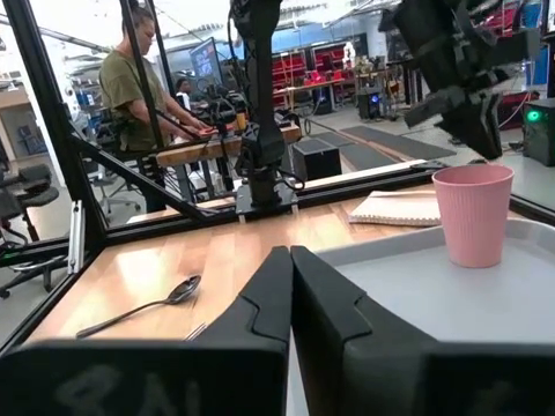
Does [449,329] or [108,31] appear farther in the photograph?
[108,31]

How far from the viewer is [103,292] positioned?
0.565 meters

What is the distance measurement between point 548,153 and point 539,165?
12.6 cm

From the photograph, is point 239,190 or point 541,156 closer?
point 239,190

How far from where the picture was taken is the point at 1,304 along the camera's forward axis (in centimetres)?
261.4

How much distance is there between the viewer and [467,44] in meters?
0.429

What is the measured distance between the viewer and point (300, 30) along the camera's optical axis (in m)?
4.937

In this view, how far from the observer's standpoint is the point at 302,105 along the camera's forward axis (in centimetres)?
526.0

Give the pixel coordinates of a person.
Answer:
(133, 80)

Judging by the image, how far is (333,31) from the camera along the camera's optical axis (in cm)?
506.3

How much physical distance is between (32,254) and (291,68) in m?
4.764

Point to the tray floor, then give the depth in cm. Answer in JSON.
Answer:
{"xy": [531, 302], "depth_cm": 38.1}

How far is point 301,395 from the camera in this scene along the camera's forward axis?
306 millimetres

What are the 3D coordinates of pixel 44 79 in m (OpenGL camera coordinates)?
(-0.434, 0.241, -0.662)

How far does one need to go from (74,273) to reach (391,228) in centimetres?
56.1

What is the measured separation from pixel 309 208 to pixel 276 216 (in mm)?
68

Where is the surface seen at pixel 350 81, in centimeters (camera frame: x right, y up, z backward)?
(102.0, 177.8, -531.1)

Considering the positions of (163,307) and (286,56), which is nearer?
(163,307)

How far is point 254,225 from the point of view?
0.726 metres
